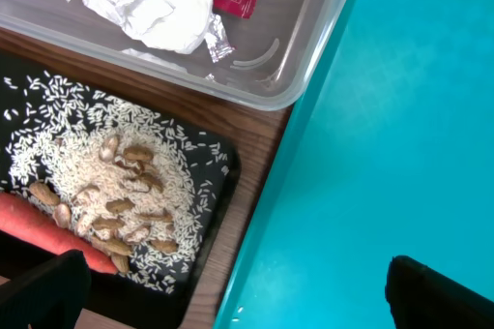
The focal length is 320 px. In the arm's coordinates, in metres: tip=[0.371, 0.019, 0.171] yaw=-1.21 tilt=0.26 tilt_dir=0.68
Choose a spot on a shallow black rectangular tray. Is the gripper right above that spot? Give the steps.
Shallow black rectangular tray: pixel (146, 309)
Spot straight below the gripper: (255, 153)
Error right in the picture: about -0.099 m
Error up in the picture: about -0.149 m
Picture right, in the arm's axes = (cos(yaw), sin(yaw)) = (cos(-1.21), sin(-1.21)) = (0.353, -0.936)
Picture up, in the arm's axes = (-sin(yaw), cos(yaw)) = (0.936, 0.353)
Move = error right * picture right + error up * picture up = -0.099 * (0.353, -0.936) + (-0.149) * (0.936, 0.353) = (-0.174, 0.040) m
Goal = tip + move = (0.371, 0.019) + (-0.174, 0.040) = (0.197, 0.059) m
Length of the move = sqrt((-0.174)^2 + 0.040^2) = 0.179 m
Lined up (within 0.02 m)? 0.179 >= 0.02, so no
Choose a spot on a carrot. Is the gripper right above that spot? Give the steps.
Carrot: pixel (11, 214)
Spot straight below the gripper: (255, 153)
Error right in the picture: about -0.216 m
Error up in the picture: about -0.057 m
Picture right, in the arm's axes = (cos(yaw), sin(yaw)) = (cos(-1.21), sin(-1.21)) = (0.353, -0.936)
Picture up, in the arm's axes = (-sin(yaw), cos(yaw)) = (0.936, 0.353)
Move = error right * picture right + error up * picture up = -0.216 * (0.353, -0.936) + (-0.057) * (0.936, 0.353) = (-0.130, 0.182) m
Goal = tip + move = (0.371, 0.019) + (-0.130, 0.182) = (0.241, 0.201) m
Length of the move = sqrt((-0.130)^2 + 0.182^2) = 0.224 m
Lined up (within 0.02 m)? 0.224 >= 0.02, so no
